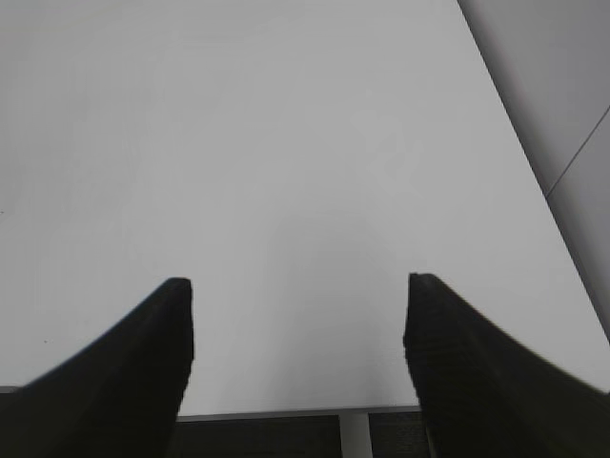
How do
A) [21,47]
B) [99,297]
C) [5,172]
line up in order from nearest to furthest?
[99,297] < [5,172] < [21,47]

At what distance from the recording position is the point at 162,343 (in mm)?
95

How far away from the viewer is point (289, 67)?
545 millimetres

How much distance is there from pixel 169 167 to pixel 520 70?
394mm

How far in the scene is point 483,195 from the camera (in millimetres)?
445

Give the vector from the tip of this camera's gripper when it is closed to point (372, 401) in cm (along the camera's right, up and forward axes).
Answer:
(4.8, -11.0, 21.6)

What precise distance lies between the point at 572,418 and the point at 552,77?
0.485 meters

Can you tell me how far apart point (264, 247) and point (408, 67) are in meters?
0.293

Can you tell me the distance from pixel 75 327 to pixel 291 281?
16.9cm

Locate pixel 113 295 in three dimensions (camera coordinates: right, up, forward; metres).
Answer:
(-0.155, -0.067, 0.378)

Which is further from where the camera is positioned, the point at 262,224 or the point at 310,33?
the point at 310,33

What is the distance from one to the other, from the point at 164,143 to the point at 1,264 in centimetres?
17.7

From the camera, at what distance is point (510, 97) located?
1.796 ft

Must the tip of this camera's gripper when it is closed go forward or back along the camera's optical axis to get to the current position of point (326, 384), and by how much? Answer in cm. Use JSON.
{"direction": "forward", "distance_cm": 22.2}

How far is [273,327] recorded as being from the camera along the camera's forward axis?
366 mm

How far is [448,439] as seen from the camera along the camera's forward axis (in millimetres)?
95

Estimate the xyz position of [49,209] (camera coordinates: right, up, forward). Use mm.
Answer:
(-231, 2, 423)

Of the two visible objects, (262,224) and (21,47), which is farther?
(21,47)

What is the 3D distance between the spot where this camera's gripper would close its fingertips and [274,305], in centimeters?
26.1

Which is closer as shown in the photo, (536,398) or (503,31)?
(536,398)

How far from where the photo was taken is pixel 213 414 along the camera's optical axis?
330 millimetres

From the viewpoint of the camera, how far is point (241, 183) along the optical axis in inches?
17.54

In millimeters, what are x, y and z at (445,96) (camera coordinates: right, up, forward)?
(154, 128, 524)

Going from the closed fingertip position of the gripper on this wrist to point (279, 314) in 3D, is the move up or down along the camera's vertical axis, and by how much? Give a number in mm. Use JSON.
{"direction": "down", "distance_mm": 56}

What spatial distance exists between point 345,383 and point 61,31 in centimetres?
52.4

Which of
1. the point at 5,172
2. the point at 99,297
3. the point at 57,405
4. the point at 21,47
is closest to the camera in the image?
the point at 57,405

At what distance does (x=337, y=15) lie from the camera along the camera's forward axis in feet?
1.991
